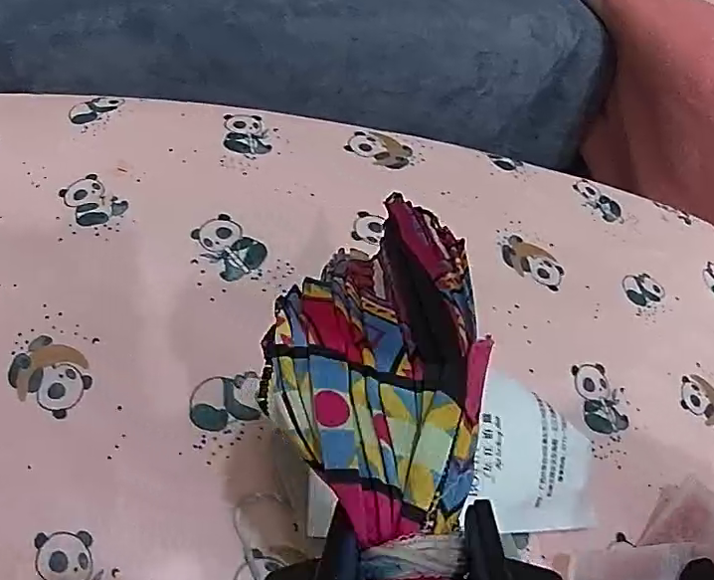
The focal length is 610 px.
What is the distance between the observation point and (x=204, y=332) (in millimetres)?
233

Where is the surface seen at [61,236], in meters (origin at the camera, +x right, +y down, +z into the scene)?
(-0.130, -0.026, 0.247)

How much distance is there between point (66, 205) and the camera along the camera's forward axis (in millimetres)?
258

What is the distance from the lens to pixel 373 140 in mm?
331

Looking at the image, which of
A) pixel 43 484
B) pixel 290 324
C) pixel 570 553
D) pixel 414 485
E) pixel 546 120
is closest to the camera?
pixel 414 485

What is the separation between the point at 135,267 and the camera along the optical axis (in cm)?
24.4

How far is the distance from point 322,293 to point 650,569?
17.1 centimetres

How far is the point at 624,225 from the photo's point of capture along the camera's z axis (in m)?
0.349

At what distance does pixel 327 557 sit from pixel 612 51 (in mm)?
651

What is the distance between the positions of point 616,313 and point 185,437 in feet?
0.717

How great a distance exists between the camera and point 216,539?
0.186 m

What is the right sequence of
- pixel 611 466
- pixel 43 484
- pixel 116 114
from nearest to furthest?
1. pixel 43 484
2. pixel 611 466
3. pixel 116 114

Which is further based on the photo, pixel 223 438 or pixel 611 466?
pixel 611 466

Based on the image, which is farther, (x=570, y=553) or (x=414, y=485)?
(x=570, y=553)

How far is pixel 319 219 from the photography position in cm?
28.2

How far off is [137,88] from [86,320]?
0.236 meters

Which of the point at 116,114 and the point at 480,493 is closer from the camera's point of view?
the point at 480,493

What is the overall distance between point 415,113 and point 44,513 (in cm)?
47.5

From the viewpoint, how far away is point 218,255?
0.844 ft

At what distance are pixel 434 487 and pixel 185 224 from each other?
0.191m

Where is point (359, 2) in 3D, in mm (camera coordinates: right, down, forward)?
(-2, -243, 478)

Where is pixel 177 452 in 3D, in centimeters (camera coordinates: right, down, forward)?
(-6.3, 5.5, 20.2)

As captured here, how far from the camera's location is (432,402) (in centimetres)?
11.9
